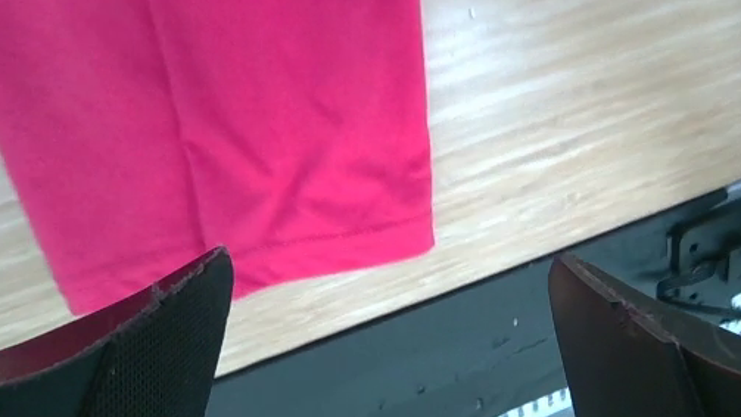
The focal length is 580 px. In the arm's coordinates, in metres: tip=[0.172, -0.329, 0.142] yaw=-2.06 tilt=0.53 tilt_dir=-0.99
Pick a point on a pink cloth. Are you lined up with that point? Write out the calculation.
Pink cloth: pixel (181, 15)
Going straight down, the gripper lands at: (319, 125)
Offset right in the picture ≈ -0.052 m
Offset up in the picture ≈ 0.049 m
Picture right, in the arm's axes = (cos(yaw), sin(yaw)) = (cos(-2.06), sin(-2.06)) = (-0.470, -0.883)
Picture up, in the arm's axes = (-sin(yaw), cos(yaw)) = (0.883, -0.470)
Move = offset right × picture right + offset up × picture up = -0.052 × (-0.470, -0.883) + 0.049 × (0.883, -0.470) = (0.068, 0.023) m
Goal = tip + move = (0.172, -0.329) + (0.068, 0.023) = (0.240, -0.306) m
Distance to move = √(0.068² + 0.023²) = 0.072 m
Lined up (within 0.02 m)? 0.072 ≥ 0.02, so no
